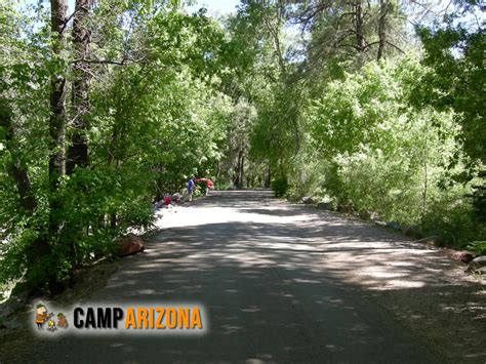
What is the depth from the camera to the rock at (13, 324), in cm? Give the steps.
Edge pixels: (4, 327), (20, 322)
Physical size parallel to the image plane ≈ 26.6 cm
Apparent size = sqrt((20 - 4)^2 + (327 - 322)^2) = 17 px
Focal length ≈ 480 px
Distance = focal length * physical size / apparent size = 480 * 26.6 / 17 = 751.1 cm
